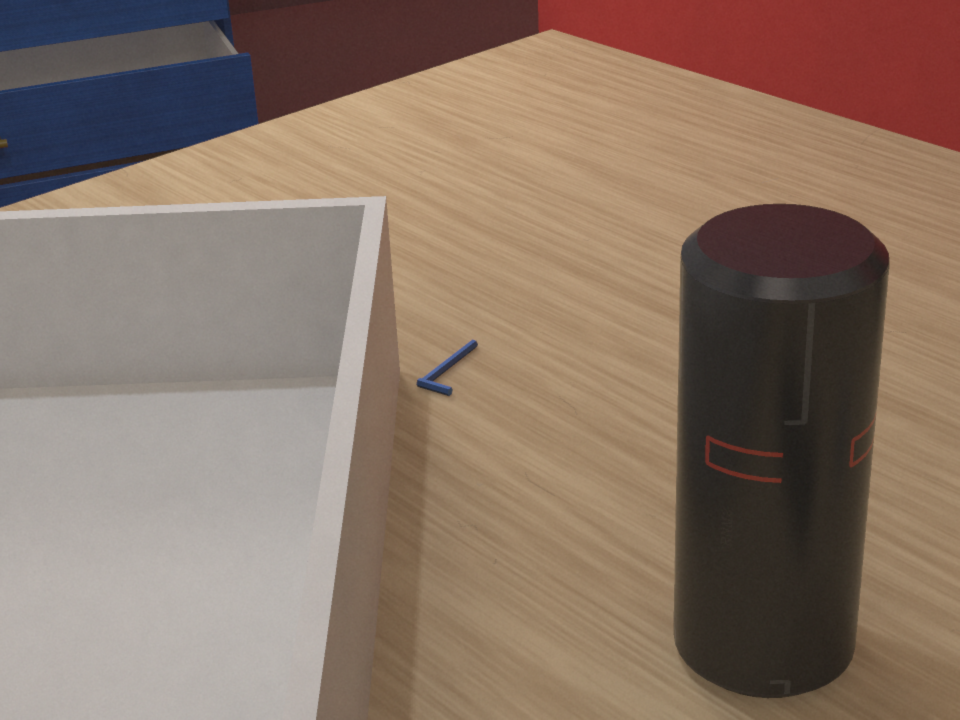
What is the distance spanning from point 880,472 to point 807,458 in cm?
15.3

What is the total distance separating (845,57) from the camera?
834mm

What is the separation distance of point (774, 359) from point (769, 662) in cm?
9.7

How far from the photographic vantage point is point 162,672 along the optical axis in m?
0.476

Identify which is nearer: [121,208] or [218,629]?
[218,629]

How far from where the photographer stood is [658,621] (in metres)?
0.491

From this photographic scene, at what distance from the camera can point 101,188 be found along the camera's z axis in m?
0.809

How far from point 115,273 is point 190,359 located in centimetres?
4.5

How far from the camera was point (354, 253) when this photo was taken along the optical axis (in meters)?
0.600

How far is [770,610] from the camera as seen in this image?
0.439 metres

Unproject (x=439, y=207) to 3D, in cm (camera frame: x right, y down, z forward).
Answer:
(-1.9, -7.3, 77.0)

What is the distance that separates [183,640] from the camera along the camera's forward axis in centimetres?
48.9

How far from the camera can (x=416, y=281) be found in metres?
0.702

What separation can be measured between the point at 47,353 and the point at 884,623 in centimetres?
33.0

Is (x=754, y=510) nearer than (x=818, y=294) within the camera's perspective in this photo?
No

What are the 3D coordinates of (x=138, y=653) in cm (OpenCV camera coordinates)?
(-10.3, 8.8, 48.5)
